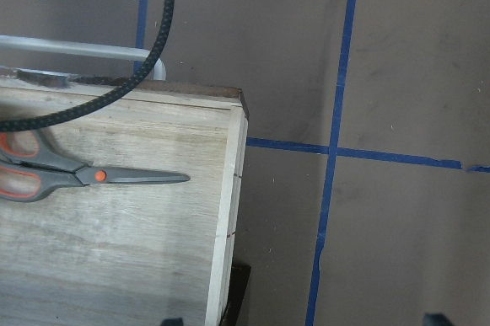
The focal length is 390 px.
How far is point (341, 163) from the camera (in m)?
0.470
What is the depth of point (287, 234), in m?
0.482
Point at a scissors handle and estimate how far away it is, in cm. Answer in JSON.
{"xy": [23, 184], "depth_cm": 37.2}
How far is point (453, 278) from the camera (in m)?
0.479
